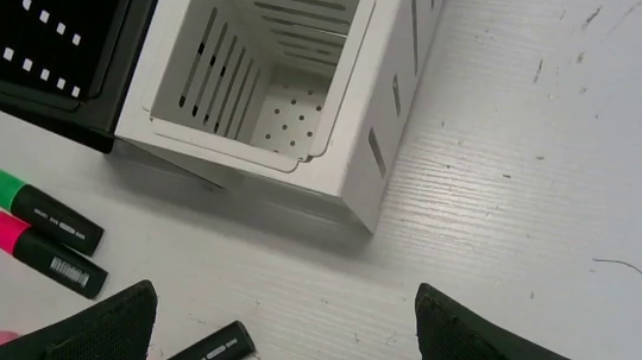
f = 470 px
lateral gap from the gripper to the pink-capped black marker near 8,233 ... 8.6 inches to the left.
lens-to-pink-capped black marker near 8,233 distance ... 13.8 inches.
